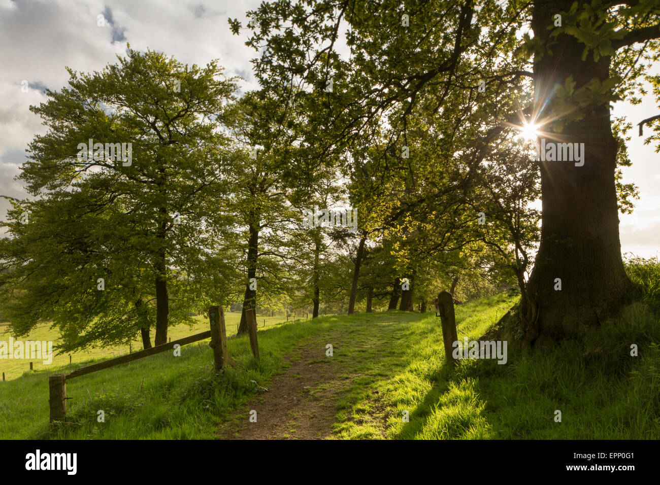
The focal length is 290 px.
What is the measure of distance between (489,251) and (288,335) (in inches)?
307

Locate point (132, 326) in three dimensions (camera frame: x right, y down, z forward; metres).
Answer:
(-10.70, 4.57, 15.84)

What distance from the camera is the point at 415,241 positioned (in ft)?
27.1

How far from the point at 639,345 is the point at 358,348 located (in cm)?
717

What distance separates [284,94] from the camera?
6105 millimetres

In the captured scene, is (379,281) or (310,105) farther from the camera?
(379,281)

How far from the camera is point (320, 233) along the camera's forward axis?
830 inches

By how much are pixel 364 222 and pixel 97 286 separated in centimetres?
1321

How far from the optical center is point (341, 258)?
24.2 m

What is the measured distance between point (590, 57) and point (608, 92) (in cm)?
73

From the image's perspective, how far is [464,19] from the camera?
20.2 feet

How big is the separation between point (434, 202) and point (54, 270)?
1609cm

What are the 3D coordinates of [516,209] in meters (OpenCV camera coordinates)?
(4.29, -0.77, 6.76)

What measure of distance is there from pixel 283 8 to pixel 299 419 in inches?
294

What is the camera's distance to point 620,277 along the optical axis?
5086 mm

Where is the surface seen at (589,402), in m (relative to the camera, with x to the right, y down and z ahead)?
(3.29, 2.03, 3.72)

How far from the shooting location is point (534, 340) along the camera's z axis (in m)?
5.39

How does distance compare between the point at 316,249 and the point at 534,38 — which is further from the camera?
the point at 316,249

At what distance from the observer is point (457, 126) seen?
773cm

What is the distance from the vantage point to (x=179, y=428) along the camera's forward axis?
189 inches

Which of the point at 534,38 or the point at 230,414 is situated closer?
the point at 534,38
